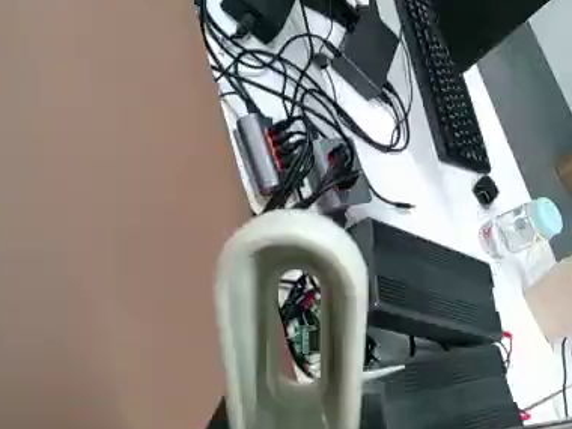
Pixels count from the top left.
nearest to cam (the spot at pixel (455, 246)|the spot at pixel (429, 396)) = the spot at pixel (429, 396)
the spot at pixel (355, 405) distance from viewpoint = 12.8 centimeters
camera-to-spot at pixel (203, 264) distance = 59.1 centimeters
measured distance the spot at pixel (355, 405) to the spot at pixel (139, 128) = 52.7 centimeters
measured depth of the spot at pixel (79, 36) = 61.5 centimeters
